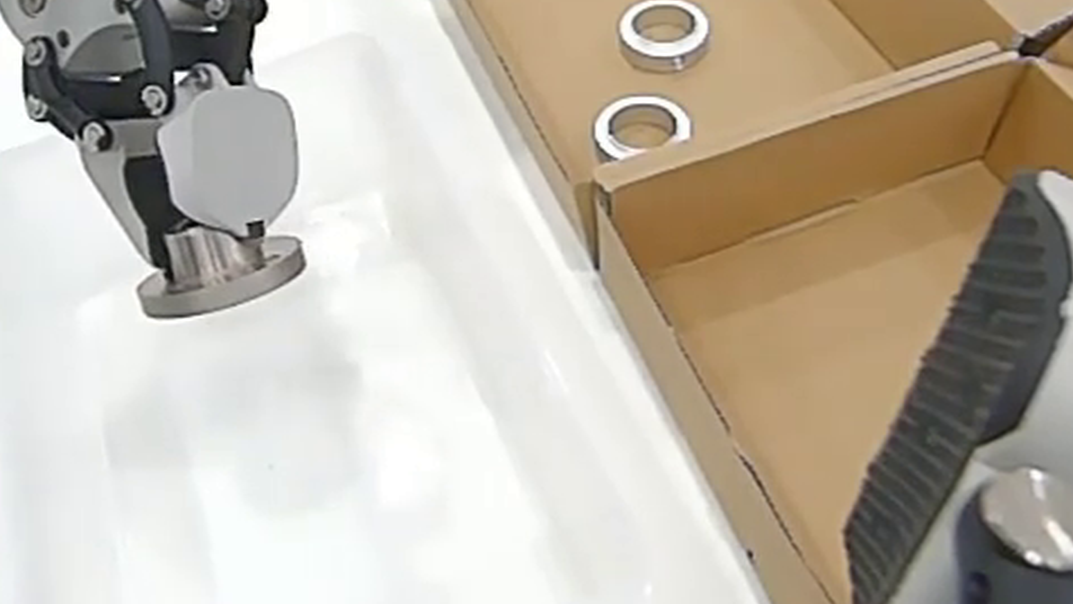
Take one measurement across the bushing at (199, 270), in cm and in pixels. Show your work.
Real span ≈ 5.5 cm
Opposite edges: (137, 286), (299, 246)
Apparent span = √((299 - 137)² + (286 - 246)²) = 167 px
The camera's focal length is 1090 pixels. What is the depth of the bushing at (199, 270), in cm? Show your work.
Depth = focal length · real span / apparent span = 1090 · 5.5 / 167 = 35.9 cm
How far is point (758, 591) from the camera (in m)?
0.412
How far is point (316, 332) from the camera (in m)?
0.520
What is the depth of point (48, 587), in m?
0.450
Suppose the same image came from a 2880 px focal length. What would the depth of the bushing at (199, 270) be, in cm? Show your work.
Depth = focal length · real span / apparent span = 2880 · 5.5 / 167 = 94.9 cm
